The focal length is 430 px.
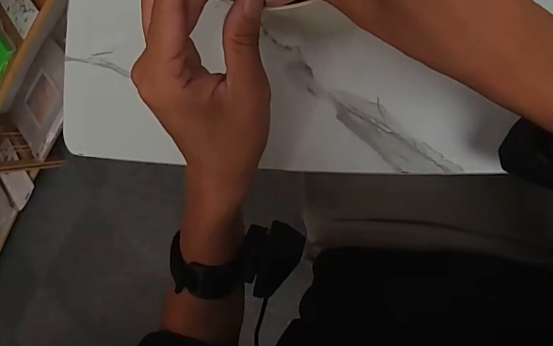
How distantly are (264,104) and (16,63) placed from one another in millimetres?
932

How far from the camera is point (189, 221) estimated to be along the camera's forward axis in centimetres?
28.2

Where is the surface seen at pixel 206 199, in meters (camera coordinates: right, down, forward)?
(-0.042, 0.016, 0.255)

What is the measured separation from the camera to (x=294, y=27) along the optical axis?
31.0cm

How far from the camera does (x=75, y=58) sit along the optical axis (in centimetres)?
38.8

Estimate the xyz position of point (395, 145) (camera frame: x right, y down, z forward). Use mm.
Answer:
(84, -18, 297)

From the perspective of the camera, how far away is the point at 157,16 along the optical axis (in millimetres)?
186

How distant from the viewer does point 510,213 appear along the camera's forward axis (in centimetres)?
43.0

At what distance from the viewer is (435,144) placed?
0.287 metres

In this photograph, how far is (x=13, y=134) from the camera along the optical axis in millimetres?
1318

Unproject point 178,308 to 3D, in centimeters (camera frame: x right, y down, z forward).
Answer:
(-7.6, 10.9, 32.5)

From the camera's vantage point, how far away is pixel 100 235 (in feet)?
4.615

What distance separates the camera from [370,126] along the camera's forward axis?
30.1 cm
